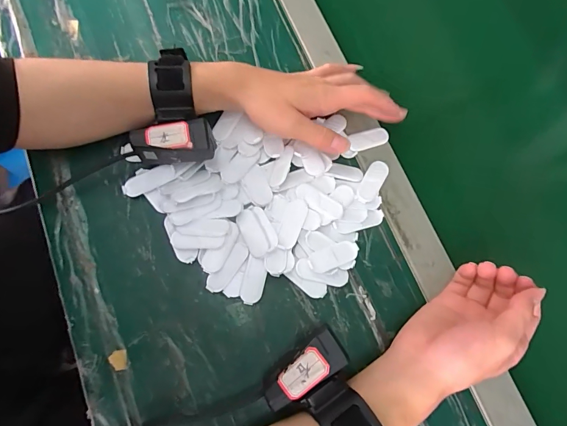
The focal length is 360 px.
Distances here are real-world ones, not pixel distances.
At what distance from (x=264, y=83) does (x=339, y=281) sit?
19.3 centimetres

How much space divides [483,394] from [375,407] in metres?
0.123

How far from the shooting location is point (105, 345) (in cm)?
30.5

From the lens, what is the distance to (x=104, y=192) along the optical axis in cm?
34.7

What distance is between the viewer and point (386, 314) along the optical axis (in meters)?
0.325

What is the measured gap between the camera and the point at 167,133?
32.4 cm

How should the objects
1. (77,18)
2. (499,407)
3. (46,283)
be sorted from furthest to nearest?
(46,283) → (77,18) → (499,407)

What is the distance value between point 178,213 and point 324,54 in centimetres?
24.2

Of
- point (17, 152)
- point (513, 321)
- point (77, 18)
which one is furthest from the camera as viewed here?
point (17, 152)

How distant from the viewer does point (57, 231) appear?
33.3 centimetres

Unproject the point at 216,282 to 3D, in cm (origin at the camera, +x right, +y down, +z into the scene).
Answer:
(-5.9, 6.2, 32.1)

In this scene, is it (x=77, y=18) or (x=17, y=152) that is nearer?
(x=77, y=18)

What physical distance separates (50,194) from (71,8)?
0.222 meters

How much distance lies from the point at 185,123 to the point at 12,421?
0.383 meters

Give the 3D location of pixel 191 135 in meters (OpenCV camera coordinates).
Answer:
(-0.081, -0.068, 0.325)

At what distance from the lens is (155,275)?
0.324 m

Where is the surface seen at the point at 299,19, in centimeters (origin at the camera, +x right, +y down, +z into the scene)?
(1.8, -22.5, 42.9)

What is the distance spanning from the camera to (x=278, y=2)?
429 mm

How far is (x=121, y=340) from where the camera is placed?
30.7 cm

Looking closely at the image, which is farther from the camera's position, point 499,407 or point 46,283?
point 46,283

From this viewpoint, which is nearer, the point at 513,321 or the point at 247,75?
the point at 513,321

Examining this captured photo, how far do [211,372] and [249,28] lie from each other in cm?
36.1

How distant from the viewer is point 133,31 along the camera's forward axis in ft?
1.335
